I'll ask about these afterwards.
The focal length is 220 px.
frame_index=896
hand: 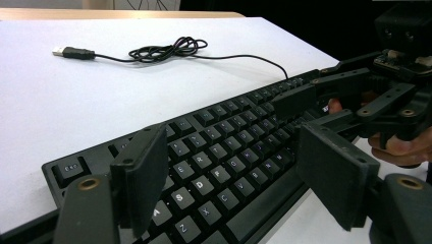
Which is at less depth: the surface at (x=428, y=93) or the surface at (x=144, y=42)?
The surface at (x=428, y=93) is the nearer one.
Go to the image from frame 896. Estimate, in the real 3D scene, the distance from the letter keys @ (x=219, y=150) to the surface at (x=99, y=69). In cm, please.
About 19.0 centimeters apart.
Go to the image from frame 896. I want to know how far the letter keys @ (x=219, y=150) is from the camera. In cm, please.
19.8 centimeters or so.
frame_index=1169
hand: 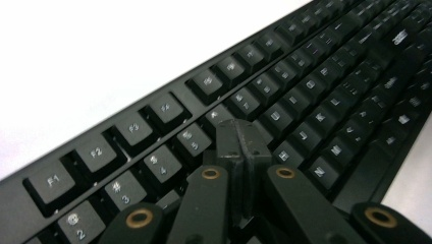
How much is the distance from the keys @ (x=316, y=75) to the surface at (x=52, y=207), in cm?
roughly 15.9 centimeters
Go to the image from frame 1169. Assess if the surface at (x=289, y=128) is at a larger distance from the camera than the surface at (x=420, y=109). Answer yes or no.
No.
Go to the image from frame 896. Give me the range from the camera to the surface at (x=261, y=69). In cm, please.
Depth: 39.4 centimeters.
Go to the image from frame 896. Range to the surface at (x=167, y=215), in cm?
The camera is 14.6 centimeters from the surface at (x=167, y=215).
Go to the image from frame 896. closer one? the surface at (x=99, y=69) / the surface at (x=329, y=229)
Pretty sure it's the surface at (x=329, y=229).
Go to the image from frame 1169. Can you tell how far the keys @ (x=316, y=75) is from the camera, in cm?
It's roughly 14.8 centimeters from the lens.
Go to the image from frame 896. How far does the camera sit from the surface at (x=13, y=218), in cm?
The camera is 13.9 centimeters from the surface at (x=13, y=218).
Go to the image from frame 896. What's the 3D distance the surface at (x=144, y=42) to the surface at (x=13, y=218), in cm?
Around 29.0 centimeters.
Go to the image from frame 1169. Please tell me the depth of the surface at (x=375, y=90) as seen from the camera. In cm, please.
The surface at (x=375, y=90) sits about 15.5 centimeters away.
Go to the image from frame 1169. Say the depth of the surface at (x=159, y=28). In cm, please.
About 16.9 centimeters from the camera.
